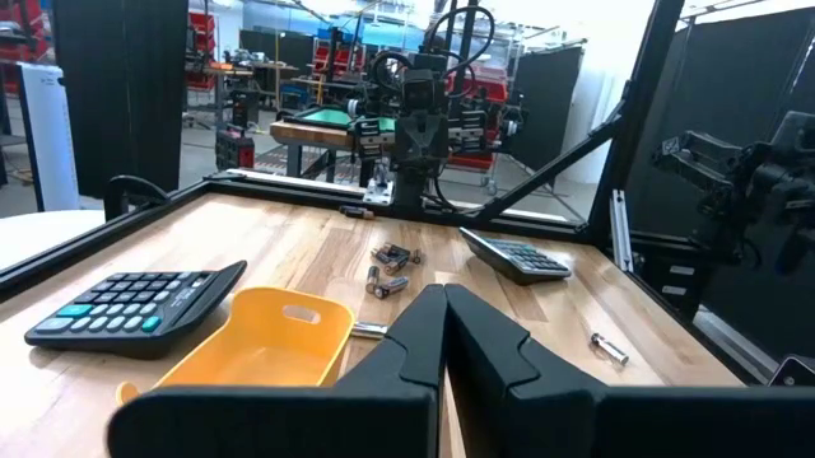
To push the dark calculator seen at [143, 307] toward the battery seen at [372, 281], should I put my hand on the left or right side of the dark calculator seen at [143, 307], as seen from the camera?
=> left
From the camera's viewpoint, should the dark calculator seen at [143, 307] be moved right or left to close the sideways gap to the battery seen at [372, 281]?
=> right
